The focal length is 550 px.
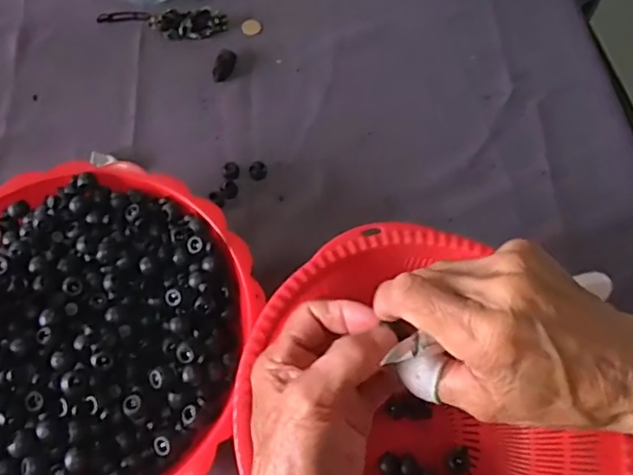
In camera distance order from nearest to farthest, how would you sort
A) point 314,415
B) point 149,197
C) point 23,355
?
point 314,415 → point 23,355 → point 149,197

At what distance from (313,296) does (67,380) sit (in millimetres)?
163

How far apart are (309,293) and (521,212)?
0.751ft

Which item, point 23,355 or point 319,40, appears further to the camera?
point 319,40

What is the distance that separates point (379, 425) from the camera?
40.2cm

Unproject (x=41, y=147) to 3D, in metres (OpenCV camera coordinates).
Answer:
(-0.253, -0.083, 0.488)

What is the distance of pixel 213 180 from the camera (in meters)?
0.49

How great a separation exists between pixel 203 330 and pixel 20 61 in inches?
13.82

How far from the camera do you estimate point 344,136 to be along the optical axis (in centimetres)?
52.4

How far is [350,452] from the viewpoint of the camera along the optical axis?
10.79 inches

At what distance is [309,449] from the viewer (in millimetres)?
241

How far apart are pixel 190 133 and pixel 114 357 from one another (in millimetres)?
238

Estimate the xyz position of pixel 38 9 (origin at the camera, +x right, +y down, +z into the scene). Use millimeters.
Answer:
(-287, -236, 545)

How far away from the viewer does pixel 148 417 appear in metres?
0.35

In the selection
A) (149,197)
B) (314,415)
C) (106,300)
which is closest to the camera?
(314,415)

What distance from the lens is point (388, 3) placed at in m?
0.61

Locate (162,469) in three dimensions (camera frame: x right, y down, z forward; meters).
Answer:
(-0.098, 0.147, 0.347)

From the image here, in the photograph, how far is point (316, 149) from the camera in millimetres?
516

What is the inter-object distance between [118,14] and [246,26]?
13.3cm

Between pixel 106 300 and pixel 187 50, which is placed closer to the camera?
pixel 106 300

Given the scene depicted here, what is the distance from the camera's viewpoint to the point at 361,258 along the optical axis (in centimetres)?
38.2

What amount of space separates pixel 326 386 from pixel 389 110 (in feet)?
1.16
